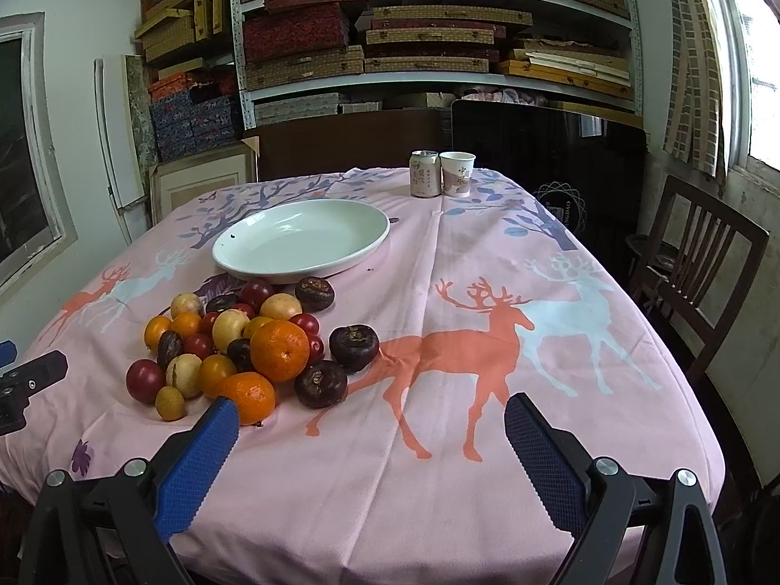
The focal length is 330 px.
**Question:** If depth keying removed only the more distant of the paper cup and the orange located at [280, 344], would the orange located at [280, 344] disappear from the picture?
[A] no [B] yes
**Answer:** A

**Question:** Loading items starting from the right side of the image, is the orange located at [280, 344] loaded before or after the paper cup?
[A] before [B] after
**Answer:** B

**Question:** At a constant speed, which of the paper cup or the dark fruit located at [355, 346] would the camera reach sooner if heading straight for it?
[A] the dark fruit [B] the paper cup
**Answer:** A

**Question:** If the paper cup were turned to face the orange located at [280, 344], would it be facing to the left or right in the photo?
[A] right [B] left
**Answer:** B

